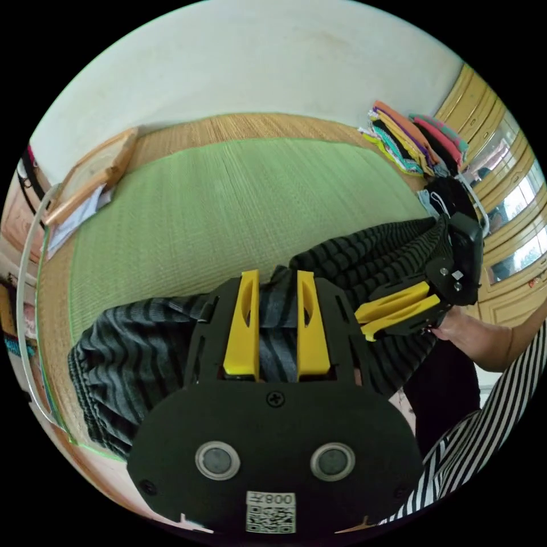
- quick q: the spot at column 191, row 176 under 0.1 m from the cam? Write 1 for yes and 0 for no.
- 0
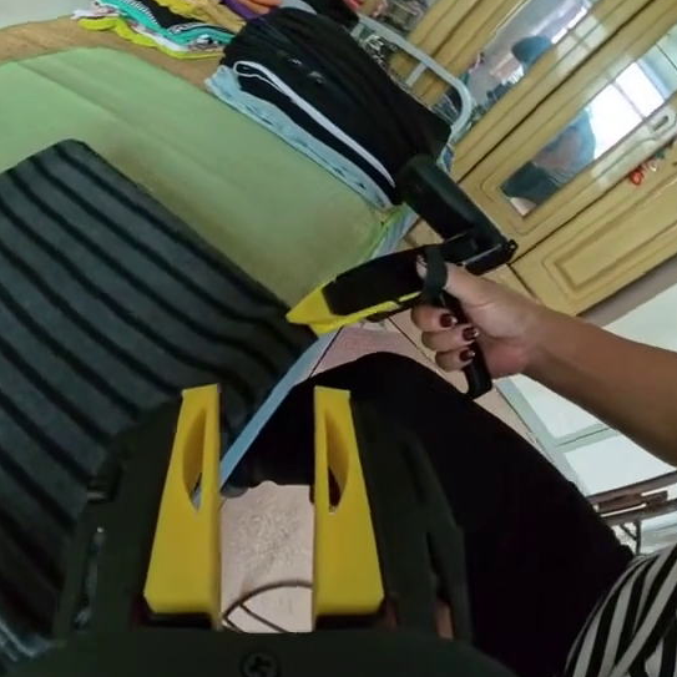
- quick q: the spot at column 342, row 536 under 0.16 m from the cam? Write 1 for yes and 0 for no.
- 1
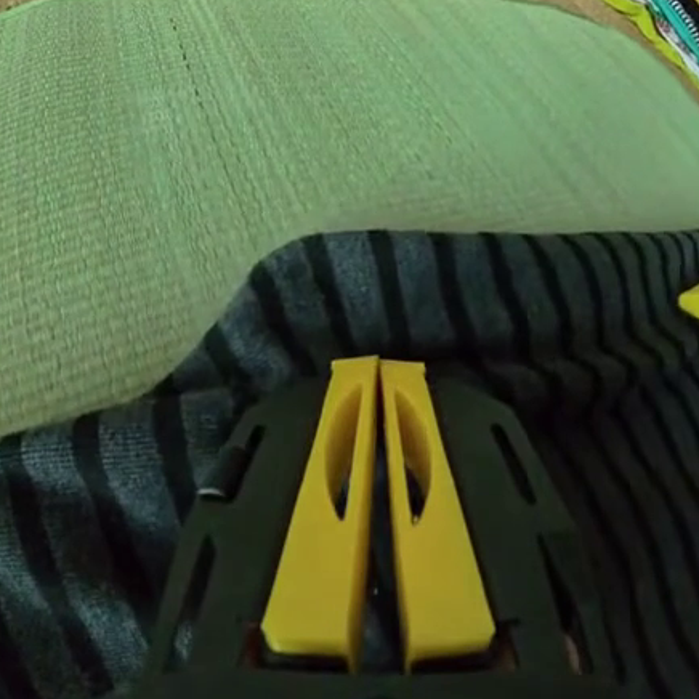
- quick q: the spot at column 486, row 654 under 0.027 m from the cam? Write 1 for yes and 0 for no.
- 0
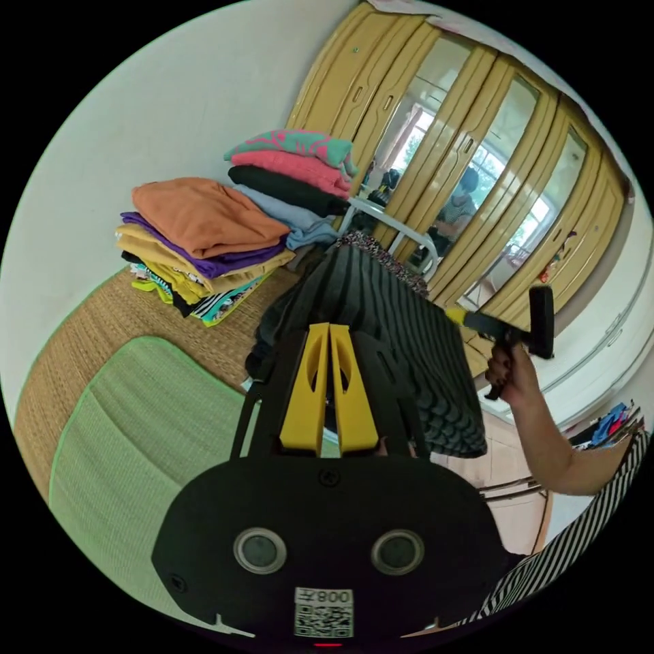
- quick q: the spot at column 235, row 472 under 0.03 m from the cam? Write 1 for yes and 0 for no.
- 0
